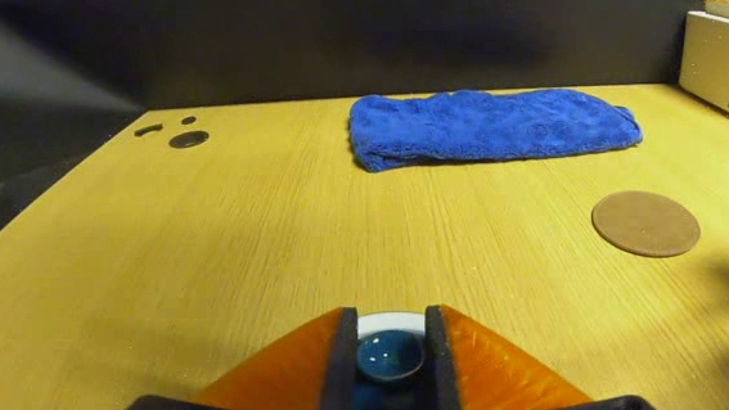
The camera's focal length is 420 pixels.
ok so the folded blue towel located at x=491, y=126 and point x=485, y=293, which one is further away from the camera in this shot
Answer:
The folded blue towel located at x=491, y=126.
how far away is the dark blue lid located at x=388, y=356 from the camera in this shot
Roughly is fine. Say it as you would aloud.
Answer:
Thirteen centimetres.
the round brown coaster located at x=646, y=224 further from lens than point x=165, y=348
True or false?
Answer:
True.
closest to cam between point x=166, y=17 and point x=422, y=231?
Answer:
Point x=422, y=231.
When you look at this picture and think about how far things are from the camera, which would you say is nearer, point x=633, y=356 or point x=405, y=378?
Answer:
Point x=405, y=378.
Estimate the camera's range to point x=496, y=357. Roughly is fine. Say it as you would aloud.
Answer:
Eleven centimetres.
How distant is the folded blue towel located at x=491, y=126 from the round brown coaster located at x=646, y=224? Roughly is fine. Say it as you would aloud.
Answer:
Twenty-two centimetres.
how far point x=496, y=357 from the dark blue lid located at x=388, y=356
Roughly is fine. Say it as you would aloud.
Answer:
Four centimetres.
